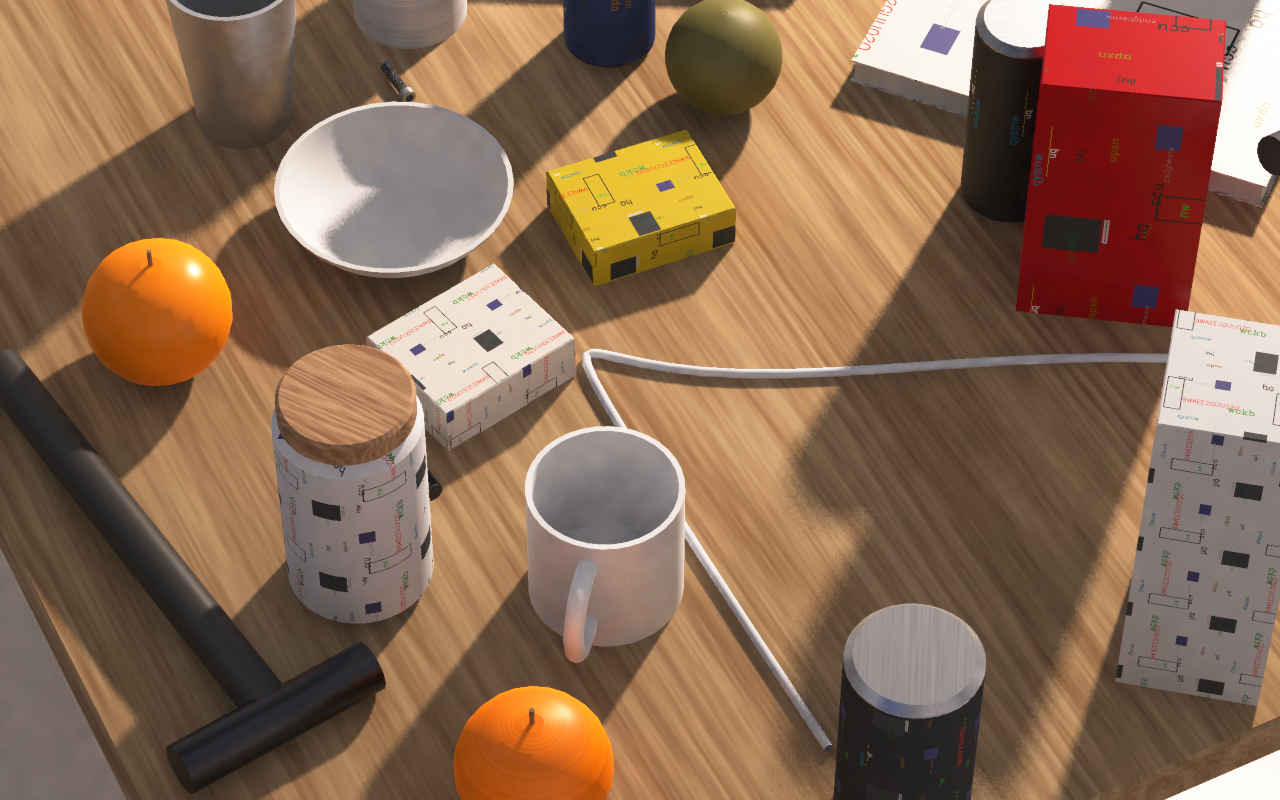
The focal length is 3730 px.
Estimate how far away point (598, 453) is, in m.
1.882
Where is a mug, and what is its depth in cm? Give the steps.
Location: (605, 509)
Edges: (605, 426), (605, 646)
Size in the image = 646 − 426 = 220 px
Actual size ≈ 11.0 cm
Depth = focal length × actual size ÷ size in the image = 3730 × 11.0 ÷ 220 = 186.5 cm
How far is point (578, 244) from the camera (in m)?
2.042
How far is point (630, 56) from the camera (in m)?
2.146
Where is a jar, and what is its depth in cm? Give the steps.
Location: (353, 483)
Edges: (278, 489), (427, 478)
Size in the image = √((427 − 278)² + (489 − 478)²) = 149 px
Actual size ≈ 7.3 cm
Depth = focal length × actual size ÷ size in the image = 3730 × 7.3 ÷ 149 = 182.7 cm
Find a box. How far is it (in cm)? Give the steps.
Location: (640, 207)
Edges: (562, 231), (718, 182)
Size in the image = √((718 − 562)² + (231 − 182)²) = 164 px
Actual size ≈ 9.0 cm
Depth = focal length × actual size ÷ size in the image = 3730 × 9.0 ÷ 164 = 204.7 cm
